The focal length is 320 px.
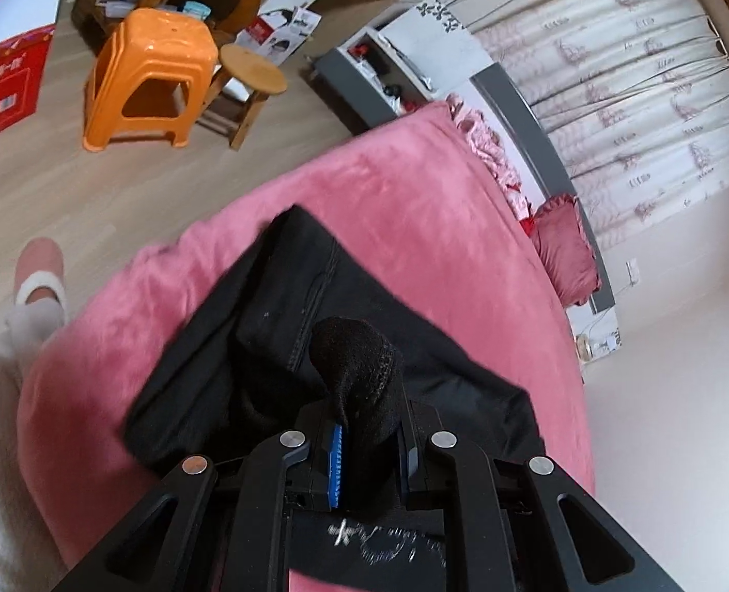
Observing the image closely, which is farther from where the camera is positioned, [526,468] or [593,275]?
[593,275]

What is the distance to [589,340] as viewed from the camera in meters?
2.03

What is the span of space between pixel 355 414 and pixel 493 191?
1.22m

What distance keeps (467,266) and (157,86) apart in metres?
0.85

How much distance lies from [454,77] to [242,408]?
1.88 meters

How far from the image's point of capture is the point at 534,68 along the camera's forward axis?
1.26 metres

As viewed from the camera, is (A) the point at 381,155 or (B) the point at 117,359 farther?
(A) the point at 381,155

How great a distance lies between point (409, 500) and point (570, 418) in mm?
980

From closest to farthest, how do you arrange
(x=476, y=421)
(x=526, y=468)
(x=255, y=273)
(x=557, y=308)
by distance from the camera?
(x=526, y=468), (x=255, y=273), (x=476, y=421), (x=557, y=308)

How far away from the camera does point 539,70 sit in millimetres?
1252

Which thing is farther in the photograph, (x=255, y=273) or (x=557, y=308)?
(x=557, y=308)

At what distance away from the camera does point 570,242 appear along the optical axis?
5.363 feet

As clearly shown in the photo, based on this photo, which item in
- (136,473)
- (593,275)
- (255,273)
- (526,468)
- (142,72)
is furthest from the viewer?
(593,275)

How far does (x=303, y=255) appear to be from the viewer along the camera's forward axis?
0.641 ft

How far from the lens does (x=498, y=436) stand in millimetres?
258

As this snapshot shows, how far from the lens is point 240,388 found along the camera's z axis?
0.13 metres

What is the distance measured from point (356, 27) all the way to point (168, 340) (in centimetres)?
209.1

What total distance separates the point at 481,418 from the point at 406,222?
234 millimetres

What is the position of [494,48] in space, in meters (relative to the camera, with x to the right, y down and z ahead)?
(0.719, -1.389, 1.273)

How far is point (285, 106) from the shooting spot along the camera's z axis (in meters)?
1.17

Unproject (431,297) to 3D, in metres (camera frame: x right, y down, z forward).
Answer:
(0.071, 0.002, 0.336)

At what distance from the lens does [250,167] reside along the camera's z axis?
34.53 inches

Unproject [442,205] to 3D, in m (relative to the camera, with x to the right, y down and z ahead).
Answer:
(0.127, -0.148, 0.498)
